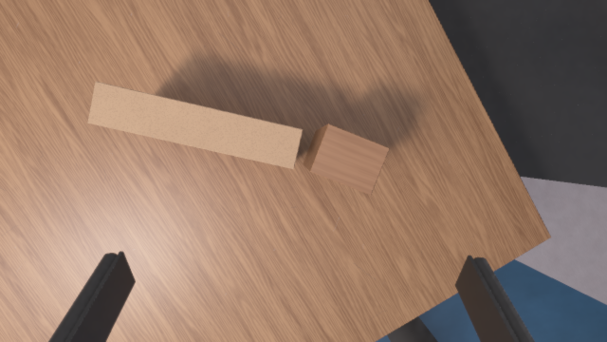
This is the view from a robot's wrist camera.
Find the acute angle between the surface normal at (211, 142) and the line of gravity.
0°.
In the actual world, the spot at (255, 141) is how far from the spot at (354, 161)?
0.105 m.
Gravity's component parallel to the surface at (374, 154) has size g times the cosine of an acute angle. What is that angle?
90°.
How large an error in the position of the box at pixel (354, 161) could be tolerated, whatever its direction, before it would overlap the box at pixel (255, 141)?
0.016 m.
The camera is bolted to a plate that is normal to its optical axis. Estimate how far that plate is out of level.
5°.
